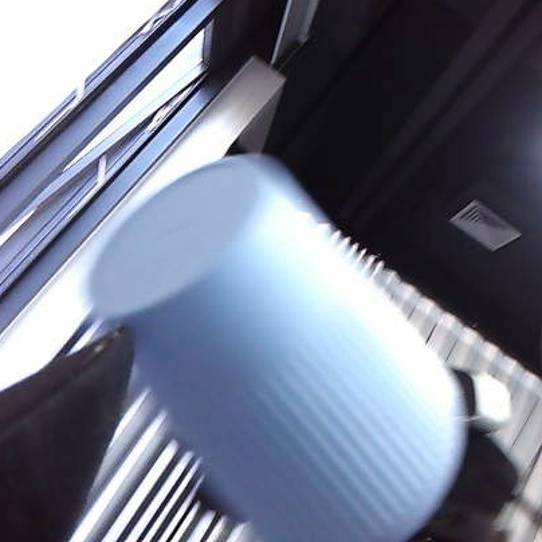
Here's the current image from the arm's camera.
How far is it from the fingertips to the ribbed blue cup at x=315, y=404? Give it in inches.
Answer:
Around 0.7 inches, I'd say.
